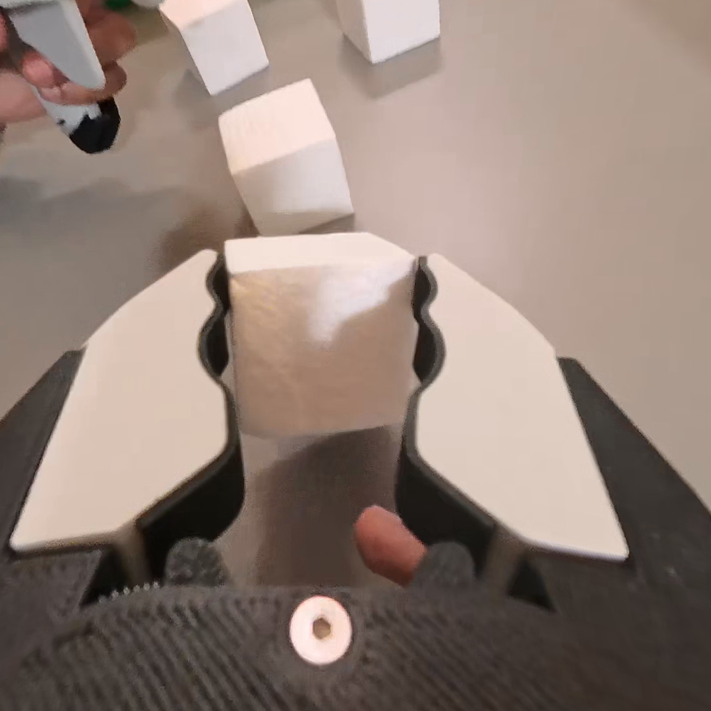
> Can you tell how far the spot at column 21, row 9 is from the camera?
16 centimeters
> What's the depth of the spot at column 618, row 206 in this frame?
22 centimeters
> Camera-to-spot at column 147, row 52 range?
36 centimeters
